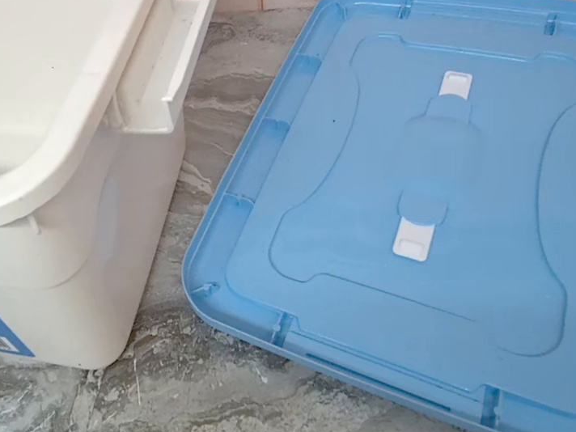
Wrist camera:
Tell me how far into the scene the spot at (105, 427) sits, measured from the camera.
28.4 cm

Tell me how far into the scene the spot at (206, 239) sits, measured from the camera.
34.9 cm

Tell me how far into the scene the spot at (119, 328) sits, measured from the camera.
28.6 cm

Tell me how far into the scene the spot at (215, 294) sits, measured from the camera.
32.8 cm

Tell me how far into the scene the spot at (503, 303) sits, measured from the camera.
32.9 cm

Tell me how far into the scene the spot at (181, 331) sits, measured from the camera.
32.0 cm

